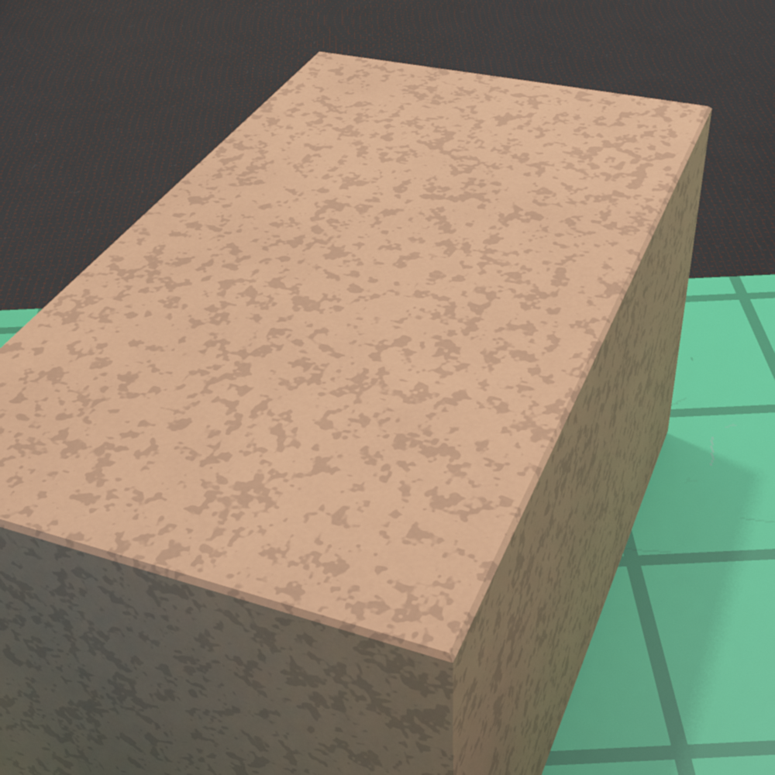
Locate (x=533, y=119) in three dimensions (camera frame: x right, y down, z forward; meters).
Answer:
(0.034, -0.062, 0.290)

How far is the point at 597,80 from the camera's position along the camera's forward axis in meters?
2.10

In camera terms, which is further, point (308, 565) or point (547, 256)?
point (547, 256)

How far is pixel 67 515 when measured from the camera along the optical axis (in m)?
0.19

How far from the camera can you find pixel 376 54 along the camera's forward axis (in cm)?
221.0

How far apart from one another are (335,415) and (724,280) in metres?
0.24

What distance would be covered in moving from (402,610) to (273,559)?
2.1cm

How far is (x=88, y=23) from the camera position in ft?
7.76

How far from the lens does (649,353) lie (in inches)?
11.19

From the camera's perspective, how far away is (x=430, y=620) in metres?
0.17

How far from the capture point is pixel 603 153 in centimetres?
27.6

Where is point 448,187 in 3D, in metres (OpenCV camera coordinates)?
(0.013, -0.042, 0.267)

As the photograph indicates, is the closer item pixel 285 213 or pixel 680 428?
pixel 285 213

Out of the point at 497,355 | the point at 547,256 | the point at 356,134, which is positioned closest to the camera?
the point at 497,355

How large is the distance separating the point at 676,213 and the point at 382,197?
6.6 centimetres

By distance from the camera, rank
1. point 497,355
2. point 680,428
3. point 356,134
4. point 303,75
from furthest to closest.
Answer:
point 680,428 → point 303,75 → point 356,134 → point 497,355

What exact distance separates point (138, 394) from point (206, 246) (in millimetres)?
48

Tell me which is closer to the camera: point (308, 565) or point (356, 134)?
point (308, 565)

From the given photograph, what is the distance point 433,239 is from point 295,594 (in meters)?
0.10

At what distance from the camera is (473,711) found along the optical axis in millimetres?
188

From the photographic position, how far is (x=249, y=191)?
10.57 inches

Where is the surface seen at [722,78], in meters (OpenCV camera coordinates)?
(0.555, -0.511, 2.087)

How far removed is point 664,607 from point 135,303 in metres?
0.15
